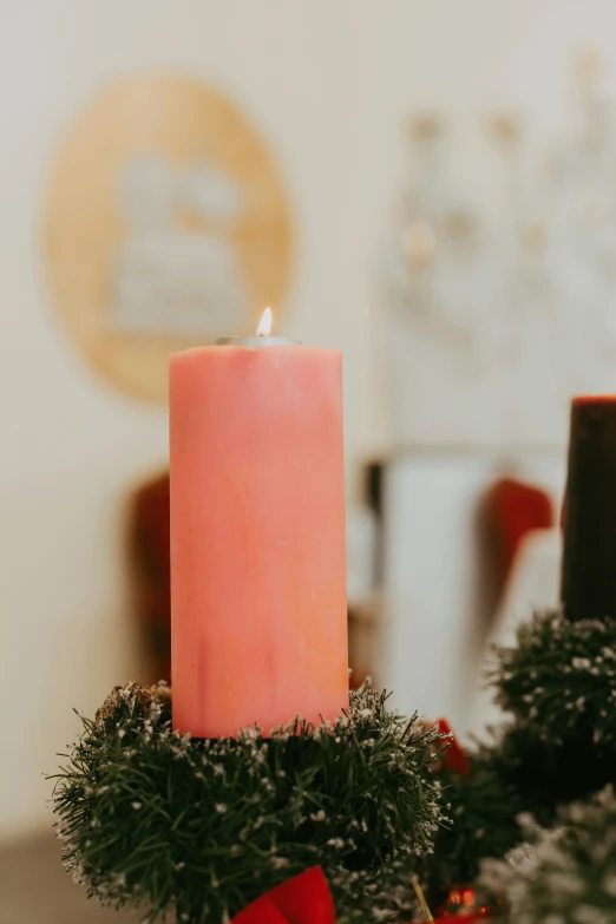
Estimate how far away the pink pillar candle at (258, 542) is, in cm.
89.6
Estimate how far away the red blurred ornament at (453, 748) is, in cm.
106.2
